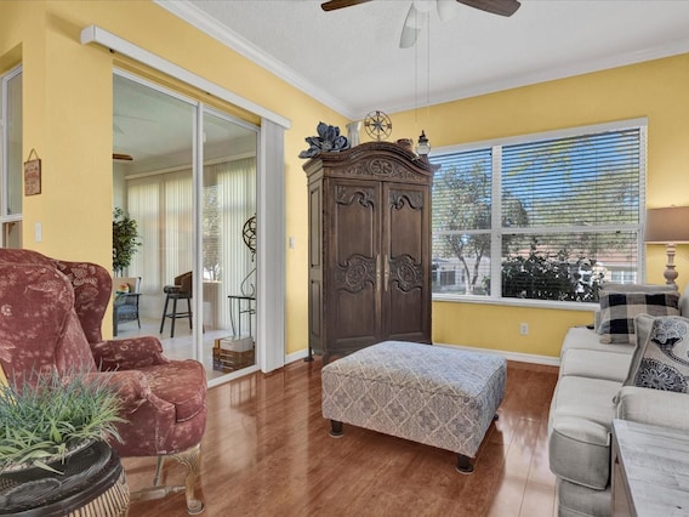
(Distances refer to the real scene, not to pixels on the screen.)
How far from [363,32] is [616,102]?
2.33 meters

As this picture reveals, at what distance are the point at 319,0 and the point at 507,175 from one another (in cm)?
243

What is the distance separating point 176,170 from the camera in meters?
2.96

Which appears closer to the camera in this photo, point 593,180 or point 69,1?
point 69,1

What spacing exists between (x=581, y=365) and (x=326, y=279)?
1.92 m

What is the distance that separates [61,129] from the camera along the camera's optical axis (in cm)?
215

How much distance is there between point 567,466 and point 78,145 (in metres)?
2.85

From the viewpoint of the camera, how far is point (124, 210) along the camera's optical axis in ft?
8.63

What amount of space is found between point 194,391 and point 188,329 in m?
1.43

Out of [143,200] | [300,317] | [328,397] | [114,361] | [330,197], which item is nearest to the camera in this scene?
[114,361]

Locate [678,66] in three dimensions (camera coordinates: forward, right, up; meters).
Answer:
(3.18, 2.75, 1.58)

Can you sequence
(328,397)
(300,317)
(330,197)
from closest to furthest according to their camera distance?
(328,397) < (330,197) < (300,317)

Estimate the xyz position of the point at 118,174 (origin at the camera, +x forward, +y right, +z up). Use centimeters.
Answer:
(255, -150, 56)

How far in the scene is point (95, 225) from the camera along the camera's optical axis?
2306mm

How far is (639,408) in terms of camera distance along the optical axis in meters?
1.12

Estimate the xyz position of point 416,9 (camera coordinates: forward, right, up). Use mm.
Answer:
(2291, 429, 1484)

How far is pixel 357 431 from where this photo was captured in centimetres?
234

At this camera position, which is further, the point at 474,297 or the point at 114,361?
the point at 474,297

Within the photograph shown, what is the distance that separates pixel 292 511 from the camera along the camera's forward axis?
161cm

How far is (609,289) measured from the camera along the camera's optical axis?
110 inches

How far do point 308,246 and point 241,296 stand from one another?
0.79 meters

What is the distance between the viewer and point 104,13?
7.60 ft
